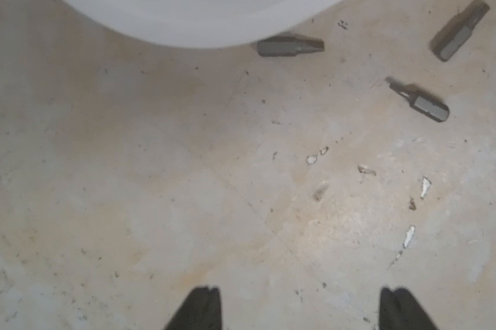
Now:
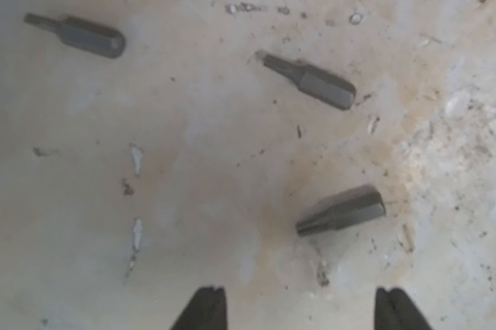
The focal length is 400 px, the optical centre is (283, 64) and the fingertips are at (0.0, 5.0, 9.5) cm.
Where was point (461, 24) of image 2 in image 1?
out of view
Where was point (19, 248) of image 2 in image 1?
[324, 231]
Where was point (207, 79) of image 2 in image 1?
[488, 145]
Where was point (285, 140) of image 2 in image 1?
out of view
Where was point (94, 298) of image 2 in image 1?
[364, 274]
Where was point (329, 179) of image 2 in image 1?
out of view
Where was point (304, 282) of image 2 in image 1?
out of view
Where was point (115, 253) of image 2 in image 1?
[389, 246]
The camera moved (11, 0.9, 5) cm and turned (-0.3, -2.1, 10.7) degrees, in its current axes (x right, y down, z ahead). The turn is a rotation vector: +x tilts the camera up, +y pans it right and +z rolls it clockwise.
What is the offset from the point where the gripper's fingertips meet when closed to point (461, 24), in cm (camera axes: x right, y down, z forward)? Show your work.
In image 1: out of view, so can't triangulate
Depth: about 10.1 cm
Right of the camera = (x - centre x) * depth / focal length = (461 - 283) * 10.1 / 400 = 4.5 cm
Down from the camera = (y - centre y) * depth / focal length = (24 - 64) * 10.1 / 400 = -1.0 cm
Offset = (right, down, depth) - fingertips = (4.5, -1.0, 10.1) - (0.0, 5.0, 9.5) = (4.5, -6.0, 0.6) cm
Would the fingertips close on that exact spot? no
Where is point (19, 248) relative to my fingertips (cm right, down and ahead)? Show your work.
In image 1: (324, 231)
Lens distortion: small
Corrected for the turn = (324, 231) rotated by (0.3, 2.1, -10.7) degrees = (369, 218)
Parallax in x = 369 - 19 = 350 px
Pixels from centre = 369 - 283 = 86 px
Depth = (focal length * move right - pixels from centre * move ahead) / parallax = (400 * 11 - 86 * 5) / 350 = (4400 - 430) / 350 = 3970 / 350 = 11.3 cm
Right of the camera: about -7.5 cm
Down from the camera: about 4.9 cm
Offset = (right, down, depth) - fingertips = (-7.5, 4.9, 11.3) - (0.0, 5.0, 9.5) = (-7.5, -0.1, 1.8) cm
Would the fingertips close on that exact spot? no
